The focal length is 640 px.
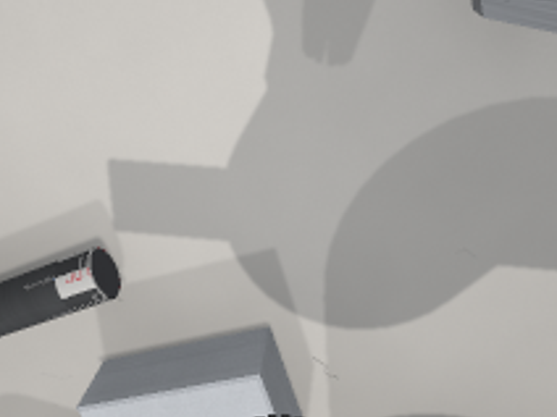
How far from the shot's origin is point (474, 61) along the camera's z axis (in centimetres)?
14.4

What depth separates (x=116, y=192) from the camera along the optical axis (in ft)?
0.533

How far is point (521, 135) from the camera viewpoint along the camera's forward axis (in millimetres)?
148

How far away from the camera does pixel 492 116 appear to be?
0.147m

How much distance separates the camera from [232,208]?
16.1 centimetres

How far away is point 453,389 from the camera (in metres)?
0.173

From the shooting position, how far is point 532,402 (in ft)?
0.565

